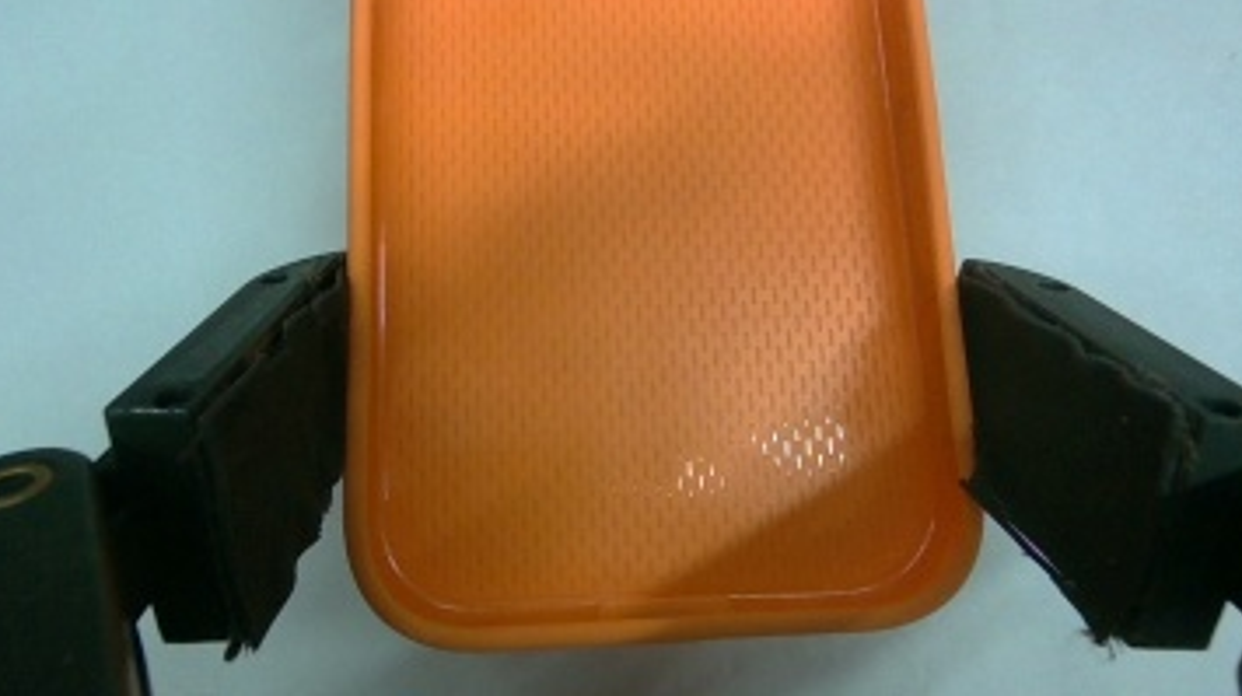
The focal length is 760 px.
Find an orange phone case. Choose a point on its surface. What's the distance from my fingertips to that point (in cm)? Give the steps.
Where the fingertips would meet: pixel (645, 327), depth ≈ 11.4 cm
Orange phone case: pixel (652, 243), depth ≈ 9.5 cm
Ahead = object depth - fingertip depth = 9.5 - 11.4 = -1.9 cm
Right of the fingertips ≈ -0.1 cm
Down from the fingertips ≈ -1.2 cm
Straight-line distance = √(ahead² + right² + down²) = √((-1.9)² + (-0.1)² + (-1.2)²) = 2.2 cm
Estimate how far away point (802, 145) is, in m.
0.096
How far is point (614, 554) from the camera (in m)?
0.088
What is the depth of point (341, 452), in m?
0.085
